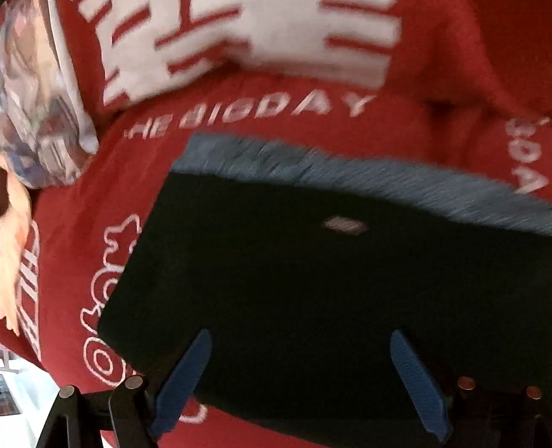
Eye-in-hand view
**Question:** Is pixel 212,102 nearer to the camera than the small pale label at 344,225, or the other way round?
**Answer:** The small pale label at 344,225 is closest.

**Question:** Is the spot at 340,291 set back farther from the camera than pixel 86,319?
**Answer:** No.

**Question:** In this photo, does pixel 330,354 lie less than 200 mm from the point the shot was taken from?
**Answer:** Yes.

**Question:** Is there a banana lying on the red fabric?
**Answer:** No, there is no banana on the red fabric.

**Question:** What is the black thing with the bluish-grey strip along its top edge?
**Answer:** It looks like a piece of dark fabric, perhaps a folded garment, with a grey band along its edge.

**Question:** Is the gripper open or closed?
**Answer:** It is open.

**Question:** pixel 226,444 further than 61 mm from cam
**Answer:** Yes.

